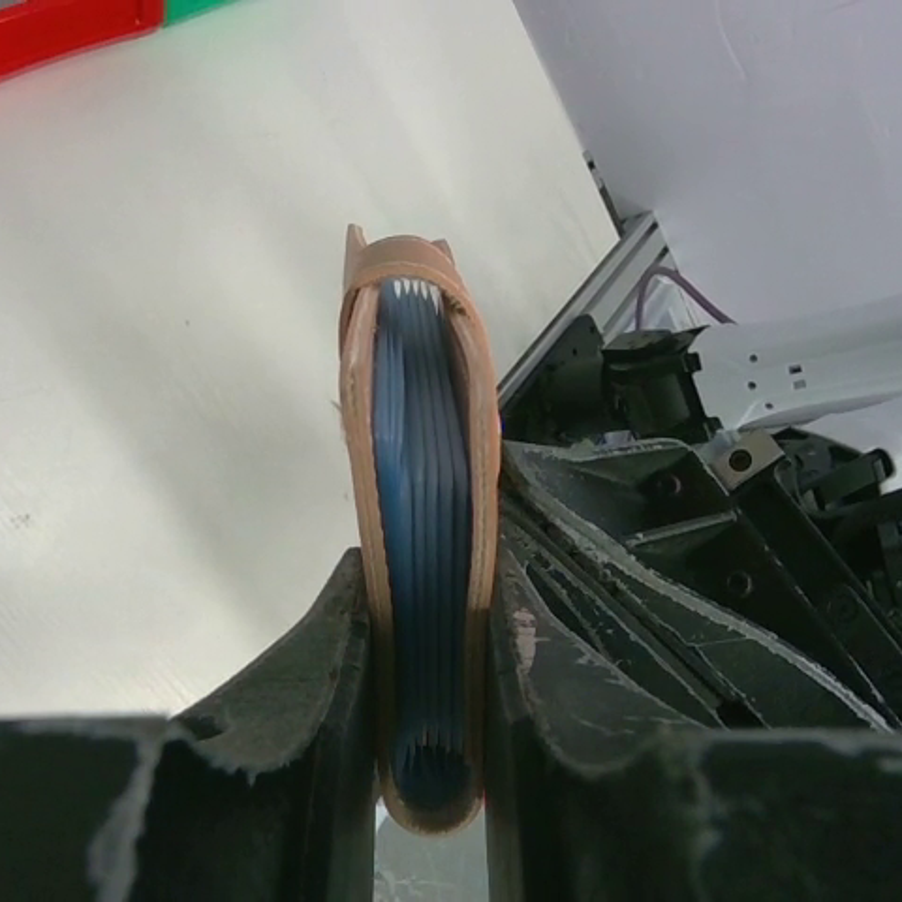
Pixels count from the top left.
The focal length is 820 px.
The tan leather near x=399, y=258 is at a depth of 13 centimetres.
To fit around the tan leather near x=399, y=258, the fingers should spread 2 centimetres.
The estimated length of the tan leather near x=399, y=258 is 9 centimetres.
